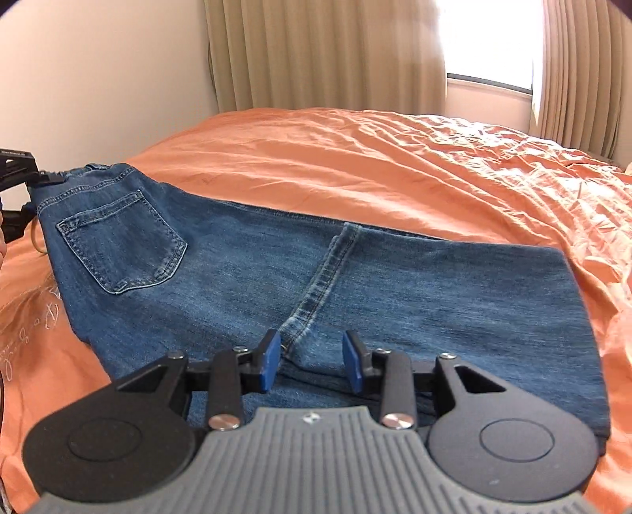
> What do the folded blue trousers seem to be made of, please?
They seem to be made of denim.
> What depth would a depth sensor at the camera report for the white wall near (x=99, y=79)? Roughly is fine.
0.87 metres.
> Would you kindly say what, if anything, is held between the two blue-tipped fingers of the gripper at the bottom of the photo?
Nothing appears to be held between them, as the fingers are open.
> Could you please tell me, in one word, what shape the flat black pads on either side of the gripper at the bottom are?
Round
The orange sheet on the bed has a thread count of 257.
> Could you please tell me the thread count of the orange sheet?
The orange sheet has a thread count of 257.
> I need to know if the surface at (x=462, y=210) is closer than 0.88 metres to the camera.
Yes.
